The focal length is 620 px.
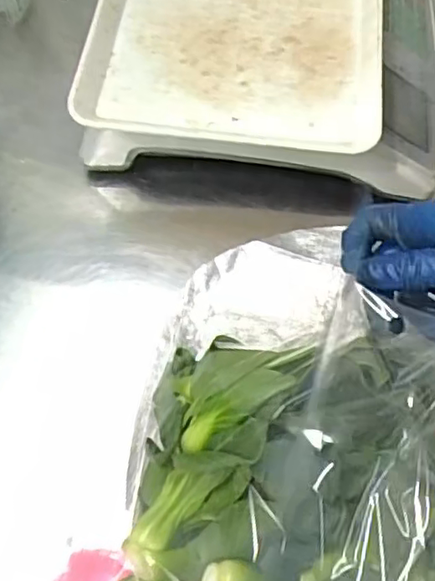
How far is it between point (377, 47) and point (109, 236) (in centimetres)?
24.3

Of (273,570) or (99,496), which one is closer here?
(273,570)

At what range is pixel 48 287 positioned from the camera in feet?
1.51

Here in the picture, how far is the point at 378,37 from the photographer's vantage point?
0.44 meters

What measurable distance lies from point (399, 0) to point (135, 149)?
0.26m

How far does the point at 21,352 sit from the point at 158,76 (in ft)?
0.72

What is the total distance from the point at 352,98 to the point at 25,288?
274 millimetres

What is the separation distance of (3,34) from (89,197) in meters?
0.20

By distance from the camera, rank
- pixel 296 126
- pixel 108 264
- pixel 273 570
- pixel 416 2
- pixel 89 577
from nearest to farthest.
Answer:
pixel 273 570
pixel 89 577
pixel 296 126
pixel 108 264
pixel 416 2

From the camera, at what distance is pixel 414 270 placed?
0.31 m

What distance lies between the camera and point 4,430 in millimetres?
423

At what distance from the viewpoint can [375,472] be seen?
11.46 inches

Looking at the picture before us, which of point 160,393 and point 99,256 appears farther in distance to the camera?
point 99,256

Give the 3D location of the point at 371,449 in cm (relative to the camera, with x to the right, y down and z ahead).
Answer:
(7.3, 7.5, 29.6)

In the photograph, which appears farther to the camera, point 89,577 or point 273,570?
point 89,577

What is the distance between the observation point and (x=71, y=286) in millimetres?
460

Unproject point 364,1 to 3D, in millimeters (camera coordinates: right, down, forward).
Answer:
(111, -218, 457)

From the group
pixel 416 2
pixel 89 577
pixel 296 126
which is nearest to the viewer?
pixel 89 577

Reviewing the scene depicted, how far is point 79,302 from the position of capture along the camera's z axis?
0.46 metres

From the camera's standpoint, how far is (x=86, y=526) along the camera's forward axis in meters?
0.39

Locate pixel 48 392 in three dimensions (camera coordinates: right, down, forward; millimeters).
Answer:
(-117, 70, 432)

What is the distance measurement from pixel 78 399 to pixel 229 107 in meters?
0.23

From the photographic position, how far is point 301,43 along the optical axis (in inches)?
17.67
